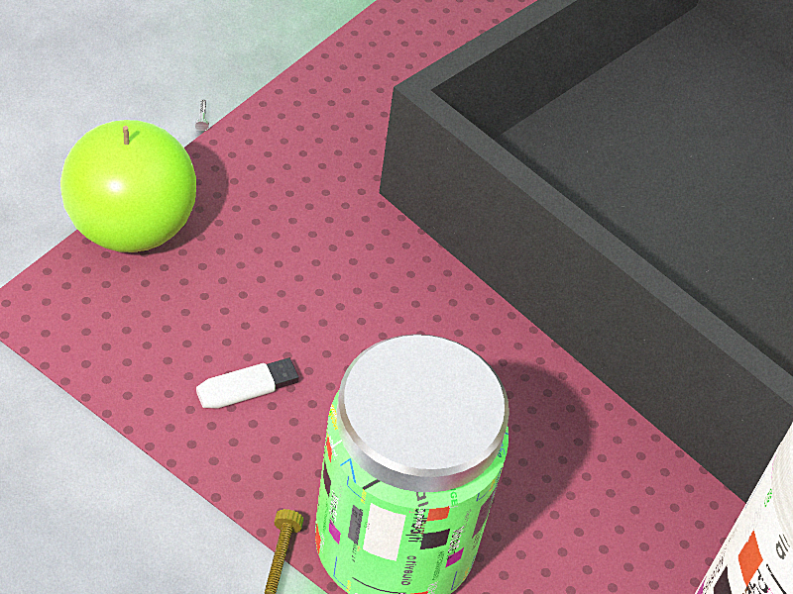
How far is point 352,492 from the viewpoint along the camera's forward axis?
1.812ft

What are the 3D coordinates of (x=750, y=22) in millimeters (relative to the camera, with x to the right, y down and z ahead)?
(203, -158, 846)

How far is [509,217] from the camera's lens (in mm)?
684

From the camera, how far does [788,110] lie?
0.822 meters

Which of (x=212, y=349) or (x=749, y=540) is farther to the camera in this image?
(x=212, y=349)

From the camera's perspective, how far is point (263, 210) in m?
0.742

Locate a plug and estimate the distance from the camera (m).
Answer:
[247, 383], 0.667 m

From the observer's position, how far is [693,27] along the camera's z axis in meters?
0.858

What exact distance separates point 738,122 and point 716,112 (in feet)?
0.045

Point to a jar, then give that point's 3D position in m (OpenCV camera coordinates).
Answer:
(410, 466), at (0.005, 0.061, 0.529)

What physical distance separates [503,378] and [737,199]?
0.585 ft

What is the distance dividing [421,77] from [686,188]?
0.165 m

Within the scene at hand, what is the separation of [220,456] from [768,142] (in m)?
0.356

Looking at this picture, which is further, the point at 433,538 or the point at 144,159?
the point at 144,159

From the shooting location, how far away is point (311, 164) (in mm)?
764

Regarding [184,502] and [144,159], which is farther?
[144,159]

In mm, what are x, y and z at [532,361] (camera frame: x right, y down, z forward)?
(65, 31, 700)

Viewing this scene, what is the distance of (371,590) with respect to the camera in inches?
23.54

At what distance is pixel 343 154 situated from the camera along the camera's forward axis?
0.771 m
